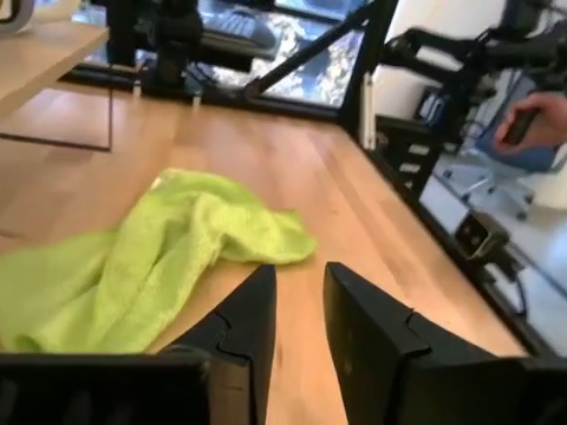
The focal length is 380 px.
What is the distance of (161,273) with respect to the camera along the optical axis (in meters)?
0.286

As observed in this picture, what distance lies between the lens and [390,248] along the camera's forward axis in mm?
443

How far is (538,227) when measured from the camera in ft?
10.592

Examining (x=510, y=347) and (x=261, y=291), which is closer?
(x=261, y=291)

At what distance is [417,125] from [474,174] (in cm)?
327.5

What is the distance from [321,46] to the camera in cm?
71.9

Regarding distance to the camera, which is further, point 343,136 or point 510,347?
point 343,136

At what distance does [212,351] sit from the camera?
0.059m

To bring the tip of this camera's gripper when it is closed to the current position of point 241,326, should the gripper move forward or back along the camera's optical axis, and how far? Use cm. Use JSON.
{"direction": "back", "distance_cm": 4.2}

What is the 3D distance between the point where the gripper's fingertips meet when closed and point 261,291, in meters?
0.027

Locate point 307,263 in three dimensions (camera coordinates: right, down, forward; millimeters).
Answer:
(23, 50, 376)

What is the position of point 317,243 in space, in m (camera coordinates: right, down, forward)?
(0.033, 0.032, 0.389)

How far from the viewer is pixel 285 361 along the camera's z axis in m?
0.269

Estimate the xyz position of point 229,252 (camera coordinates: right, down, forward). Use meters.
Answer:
(-0.050, 0.036, 0.349)

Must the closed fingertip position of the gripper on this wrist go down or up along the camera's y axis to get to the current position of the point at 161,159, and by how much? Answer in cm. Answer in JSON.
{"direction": "up", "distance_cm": 8.9}

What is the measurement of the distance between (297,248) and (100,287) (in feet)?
0.622

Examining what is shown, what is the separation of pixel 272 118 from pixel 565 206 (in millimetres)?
3934

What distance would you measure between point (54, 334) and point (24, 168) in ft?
0.876

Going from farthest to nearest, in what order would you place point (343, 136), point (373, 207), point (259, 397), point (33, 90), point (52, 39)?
point (343, 136) → point (373, 207) → point (52, 39) → point (33, 90) → point (259, 397)

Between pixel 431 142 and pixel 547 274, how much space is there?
2.274m

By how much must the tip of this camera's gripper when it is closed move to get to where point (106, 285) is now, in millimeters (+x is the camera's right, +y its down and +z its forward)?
(-124, 29, 141)

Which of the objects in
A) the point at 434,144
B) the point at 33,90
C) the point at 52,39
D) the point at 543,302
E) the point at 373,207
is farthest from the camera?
the point at 543,302

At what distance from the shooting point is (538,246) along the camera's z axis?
292.4cm

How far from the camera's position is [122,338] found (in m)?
0.232

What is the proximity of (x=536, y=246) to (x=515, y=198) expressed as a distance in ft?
2.515

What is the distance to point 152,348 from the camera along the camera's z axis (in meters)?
0.248

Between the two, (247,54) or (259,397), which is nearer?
(259,397)
